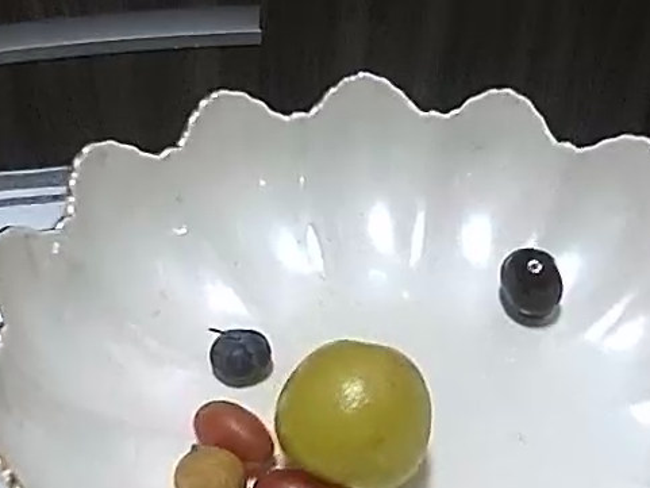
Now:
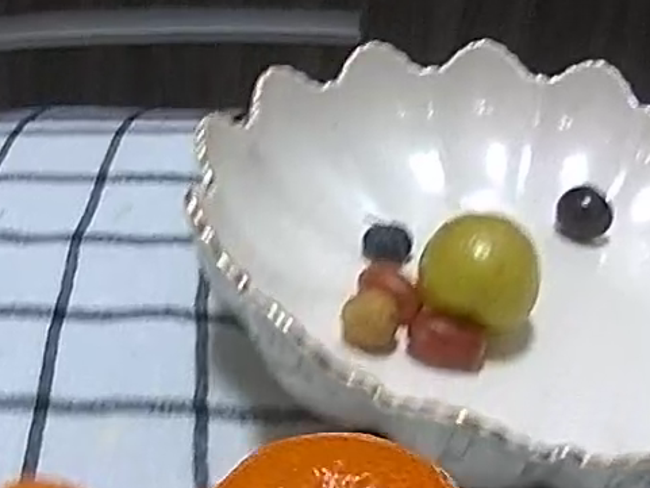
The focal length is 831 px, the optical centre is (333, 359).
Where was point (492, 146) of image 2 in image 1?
[378, 209]
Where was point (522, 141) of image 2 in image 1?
[414, 199]
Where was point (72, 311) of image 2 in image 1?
out of view
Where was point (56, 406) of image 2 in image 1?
out of view
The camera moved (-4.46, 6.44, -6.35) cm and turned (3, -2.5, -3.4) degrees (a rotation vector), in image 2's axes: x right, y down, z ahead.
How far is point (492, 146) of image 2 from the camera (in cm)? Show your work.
In image 1: (378, 209)
Lens distortion: too large to triangulate
Estimated depth ~ 41.6 cm
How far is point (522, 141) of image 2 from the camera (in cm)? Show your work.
In image 1: (414, 199)
Lens distortion: too large to triangulate
Estimated depth ~ 41.5 cm
